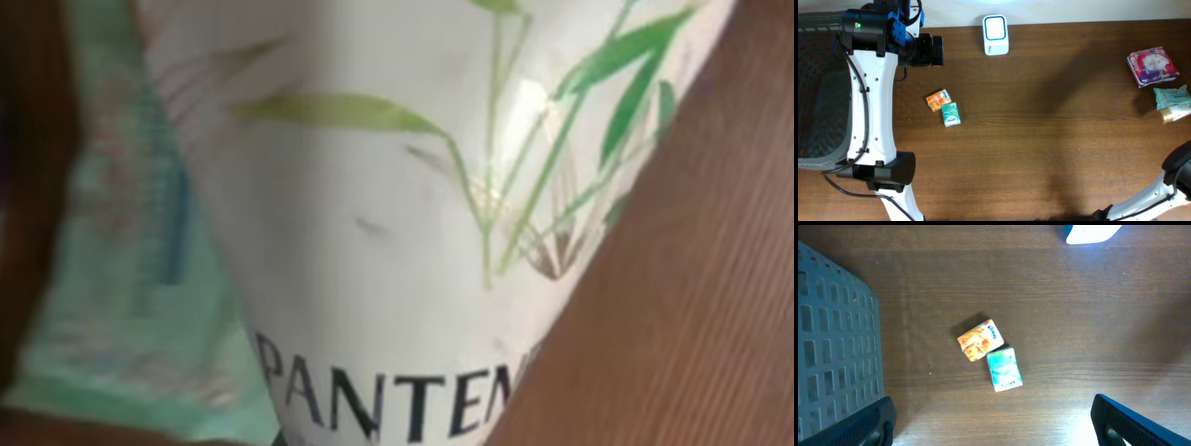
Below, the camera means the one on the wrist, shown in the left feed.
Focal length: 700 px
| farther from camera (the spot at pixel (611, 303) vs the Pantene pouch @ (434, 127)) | spot at pixel (611, 303) |
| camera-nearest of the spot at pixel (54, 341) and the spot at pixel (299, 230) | spot at pixel (299, 230) |
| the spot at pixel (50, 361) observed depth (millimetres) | 186 |
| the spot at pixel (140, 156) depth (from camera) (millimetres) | 177 |
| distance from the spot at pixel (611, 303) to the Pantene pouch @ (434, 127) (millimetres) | 165 |
